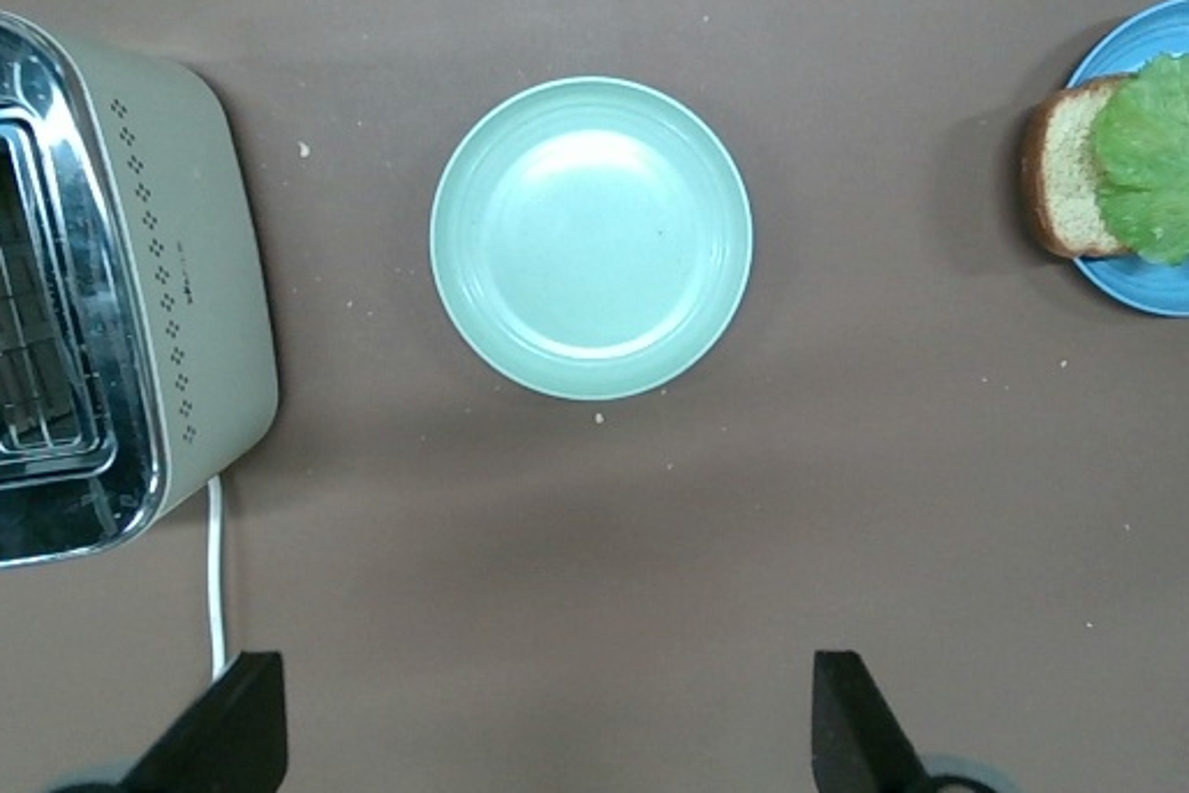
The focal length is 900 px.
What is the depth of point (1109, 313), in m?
0.59
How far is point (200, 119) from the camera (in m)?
0.51
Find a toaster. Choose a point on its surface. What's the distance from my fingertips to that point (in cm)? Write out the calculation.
Where the fingertips would meet: at (552, 669), depth ≈ 16.4 cm
Toaster: at (63, 172), depth ≈ 38.4 cm
Ahead = object depth - fingertip depth = 38.4 - 16.4 = 22.0 cm
Right of the fingertips ≈ -22.5 cm
Down from the fingertips ≈ -13.1 cm
Straight-line distance = sqrt(ahead^2 + right^2 + down^2) = sqrt(22.0^2 + (-22.5)^2 + (-13.1)^2) = 34.1 cm
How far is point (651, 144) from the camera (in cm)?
55.7
